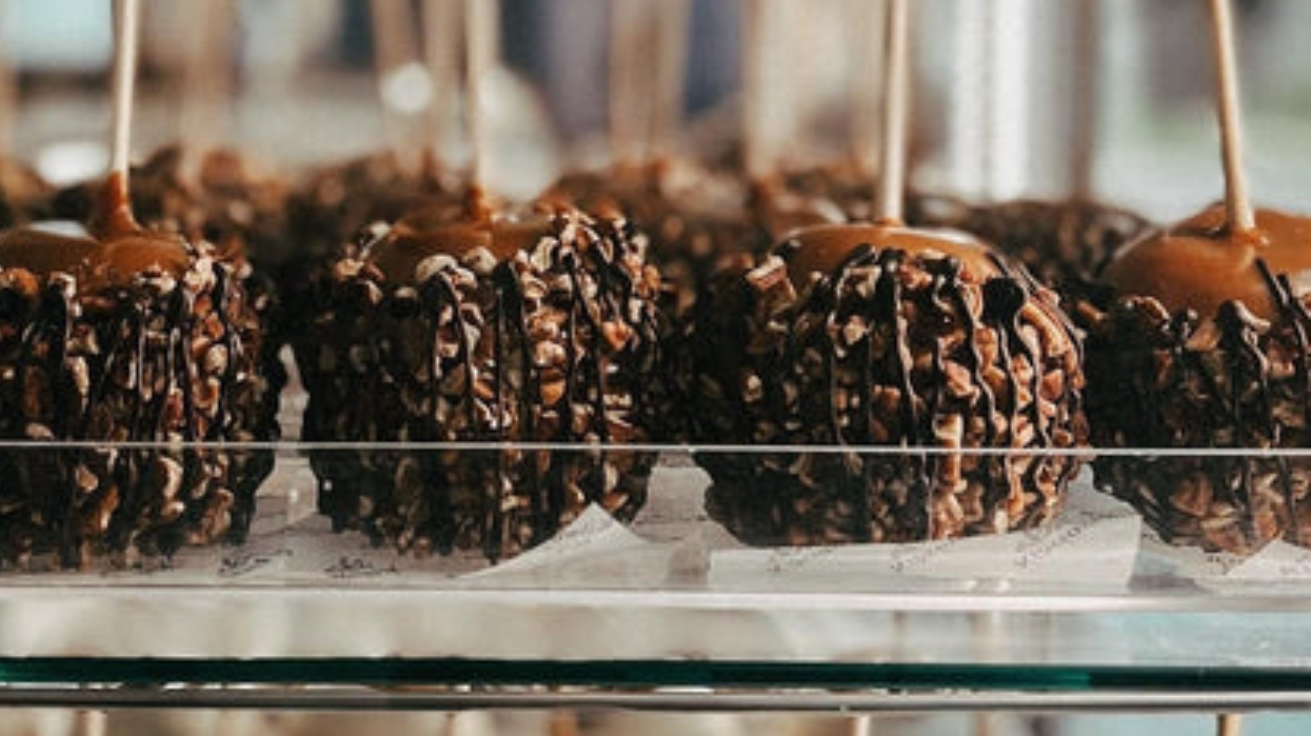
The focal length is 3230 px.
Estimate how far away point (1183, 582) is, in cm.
72.0
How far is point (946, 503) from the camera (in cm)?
72.9
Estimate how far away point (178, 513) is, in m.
0.730
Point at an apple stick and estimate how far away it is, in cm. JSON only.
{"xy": [1224, 48], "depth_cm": 81.7}
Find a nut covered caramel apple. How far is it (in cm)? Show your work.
Position in the image: (882, 390)
Endpoints: (693, 383), (1081, 396)
Span in pixels = √((1081 − 693)² + (396 − 383)²) = 388 px
Actual span ≈ 9.0 cm
Distance from the camera = focal length × actual span / span in pixels = 3230 × 9.0 / 388 = 74.9 cm
